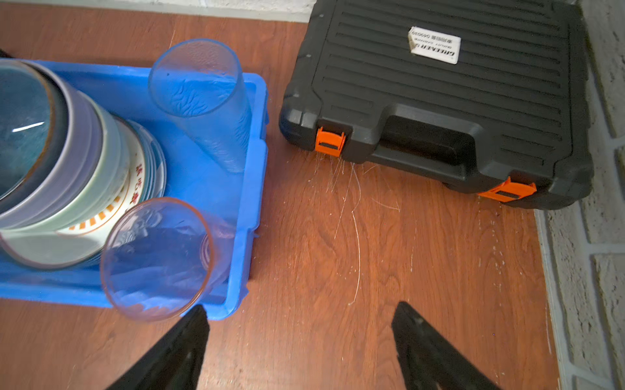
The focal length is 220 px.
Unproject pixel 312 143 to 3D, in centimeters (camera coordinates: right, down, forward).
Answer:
(1.7, -5.9, 29.7)

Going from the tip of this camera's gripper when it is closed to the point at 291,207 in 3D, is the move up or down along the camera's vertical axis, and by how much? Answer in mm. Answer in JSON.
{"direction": "up", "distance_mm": 27}

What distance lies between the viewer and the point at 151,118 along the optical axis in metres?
0.342

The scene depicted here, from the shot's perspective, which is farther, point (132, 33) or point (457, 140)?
point (132, 33)

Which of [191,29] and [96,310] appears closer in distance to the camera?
[96,310]

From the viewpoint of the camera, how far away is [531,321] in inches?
10.91

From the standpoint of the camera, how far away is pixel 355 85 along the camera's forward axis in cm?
27.4

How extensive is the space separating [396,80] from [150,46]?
16.87 inches

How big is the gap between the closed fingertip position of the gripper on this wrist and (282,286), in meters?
0.212

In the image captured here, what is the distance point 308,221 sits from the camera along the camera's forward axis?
31.2 cm

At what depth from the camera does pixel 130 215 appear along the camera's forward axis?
17.7 centimetres

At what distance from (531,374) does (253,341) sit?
0.340 metres

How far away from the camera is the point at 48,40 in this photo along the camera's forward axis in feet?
1.329

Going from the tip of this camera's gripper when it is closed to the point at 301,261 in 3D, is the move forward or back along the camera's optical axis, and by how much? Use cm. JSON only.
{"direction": "forward", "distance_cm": 20.5}

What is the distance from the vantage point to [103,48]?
1.309 ft

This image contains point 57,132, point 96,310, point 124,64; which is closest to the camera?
point 57,132

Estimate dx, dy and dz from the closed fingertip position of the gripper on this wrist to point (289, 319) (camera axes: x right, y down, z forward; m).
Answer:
(-0.012, 0.107, 0.189)

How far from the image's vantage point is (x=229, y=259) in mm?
218

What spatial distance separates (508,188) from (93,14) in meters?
0.737

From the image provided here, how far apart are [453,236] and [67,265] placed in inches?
19.22

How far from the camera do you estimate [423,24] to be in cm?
29.5

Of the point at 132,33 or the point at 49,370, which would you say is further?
the point at 132,33

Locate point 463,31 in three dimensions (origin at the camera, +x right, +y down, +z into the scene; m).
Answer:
(0.220, -0.200, 0.293)

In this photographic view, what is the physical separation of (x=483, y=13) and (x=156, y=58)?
1.699 ft

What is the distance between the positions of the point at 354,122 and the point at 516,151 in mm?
185

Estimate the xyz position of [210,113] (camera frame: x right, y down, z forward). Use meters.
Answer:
(-0.077, -0.062, 0.190)

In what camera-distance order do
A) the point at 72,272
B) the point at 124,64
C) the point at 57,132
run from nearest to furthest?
1. the point at 57,132
2. the point at 72,272
3. the point at 124,64
